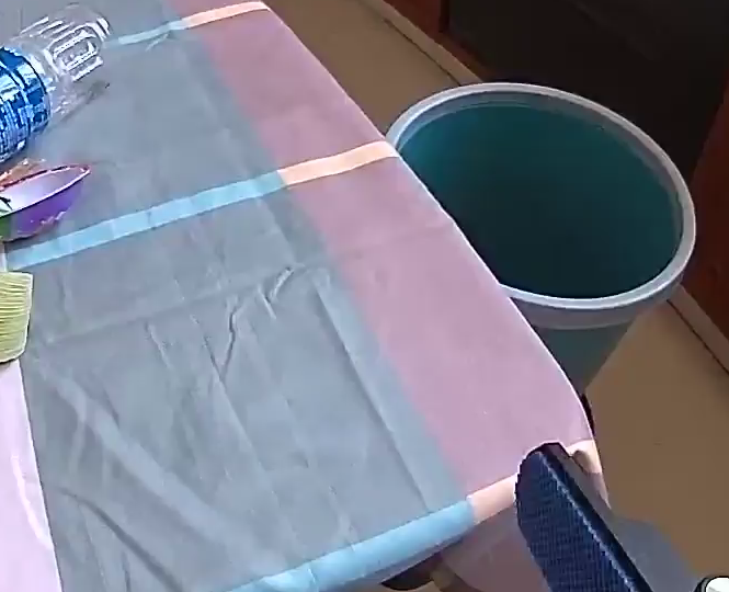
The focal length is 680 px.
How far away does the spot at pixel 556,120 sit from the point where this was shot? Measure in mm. about 532 mm
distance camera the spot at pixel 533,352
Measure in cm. about 30.2 cm
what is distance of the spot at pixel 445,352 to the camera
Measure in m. about 0.300 m
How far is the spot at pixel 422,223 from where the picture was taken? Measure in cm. about 35.0 cm
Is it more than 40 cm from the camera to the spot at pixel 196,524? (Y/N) N
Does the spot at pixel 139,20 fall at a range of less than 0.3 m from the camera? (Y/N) N
